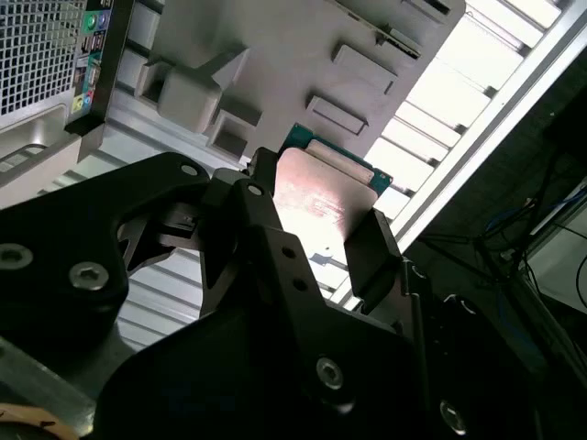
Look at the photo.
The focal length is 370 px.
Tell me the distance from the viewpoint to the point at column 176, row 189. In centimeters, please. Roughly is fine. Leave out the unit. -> 10
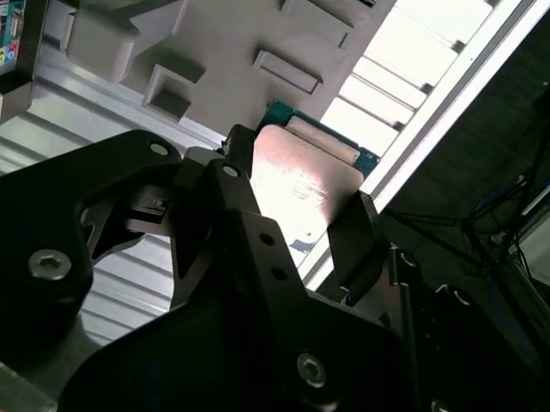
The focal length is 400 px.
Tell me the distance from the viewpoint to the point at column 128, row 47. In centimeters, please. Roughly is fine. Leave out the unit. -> 19
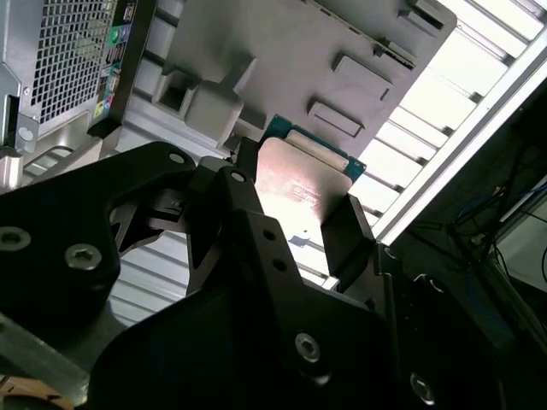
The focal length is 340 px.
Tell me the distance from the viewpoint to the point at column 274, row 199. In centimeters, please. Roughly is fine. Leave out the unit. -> 15
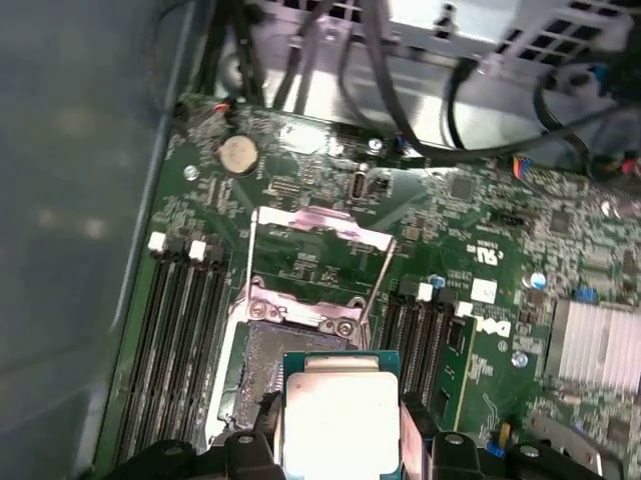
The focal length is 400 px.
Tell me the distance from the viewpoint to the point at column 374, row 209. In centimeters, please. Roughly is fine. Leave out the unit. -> 22
